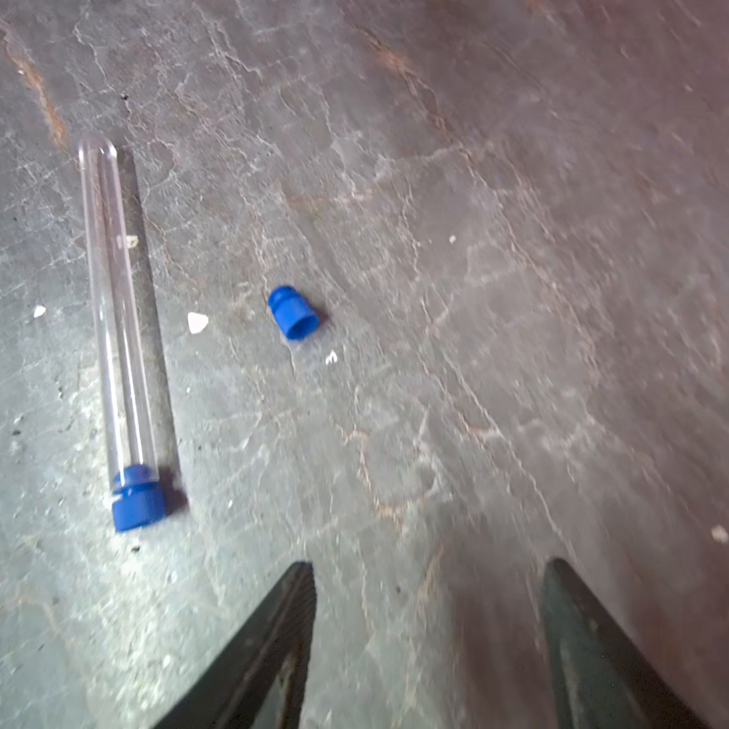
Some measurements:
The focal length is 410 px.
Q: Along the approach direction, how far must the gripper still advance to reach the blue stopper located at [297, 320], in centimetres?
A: 10cm.
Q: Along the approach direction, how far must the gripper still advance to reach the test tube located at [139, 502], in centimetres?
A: 4cm.
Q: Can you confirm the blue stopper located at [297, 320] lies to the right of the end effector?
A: Nope.
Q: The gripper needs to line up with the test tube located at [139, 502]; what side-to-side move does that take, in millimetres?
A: Left: 101mm.
